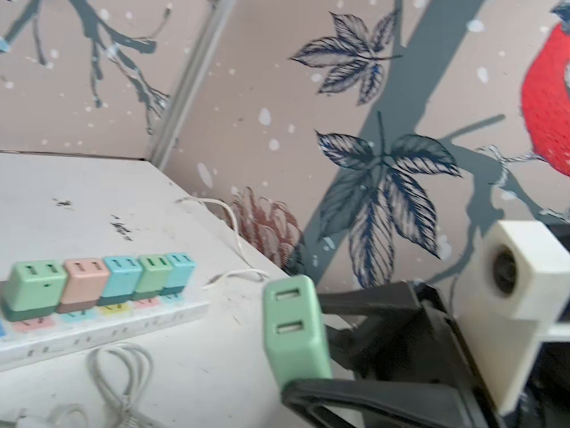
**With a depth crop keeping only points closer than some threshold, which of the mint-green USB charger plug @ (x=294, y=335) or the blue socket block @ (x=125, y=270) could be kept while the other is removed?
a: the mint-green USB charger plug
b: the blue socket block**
a: the mint-green USB charger plug

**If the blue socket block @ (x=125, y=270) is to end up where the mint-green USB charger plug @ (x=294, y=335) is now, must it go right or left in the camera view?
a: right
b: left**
a: right

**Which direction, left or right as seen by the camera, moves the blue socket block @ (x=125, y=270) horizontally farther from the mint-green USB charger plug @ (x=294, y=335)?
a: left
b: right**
a: left

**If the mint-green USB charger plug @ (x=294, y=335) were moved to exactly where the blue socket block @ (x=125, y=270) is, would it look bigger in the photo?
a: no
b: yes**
a: no

